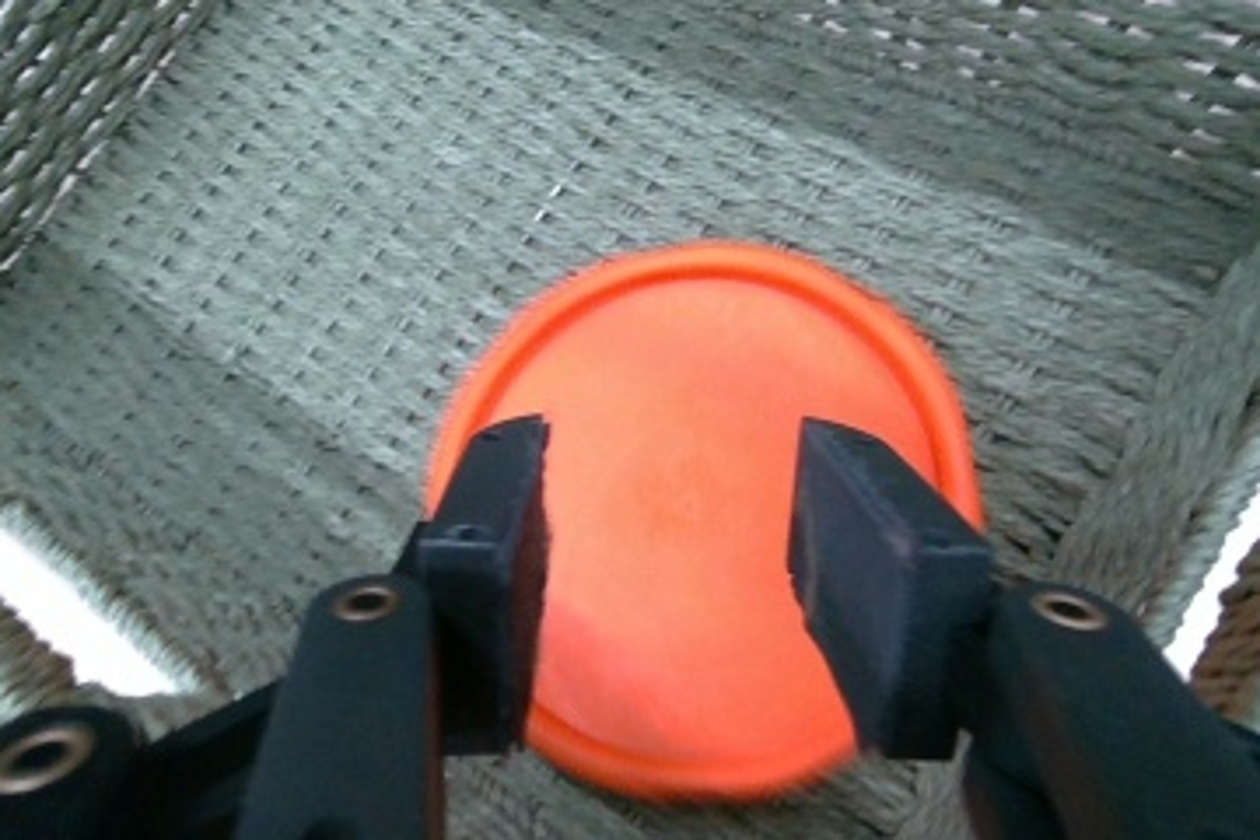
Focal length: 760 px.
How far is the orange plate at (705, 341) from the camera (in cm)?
20.2
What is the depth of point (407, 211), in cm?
27.4
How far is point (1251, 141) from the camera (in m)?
0.192
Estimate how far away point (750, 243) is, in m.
0.241
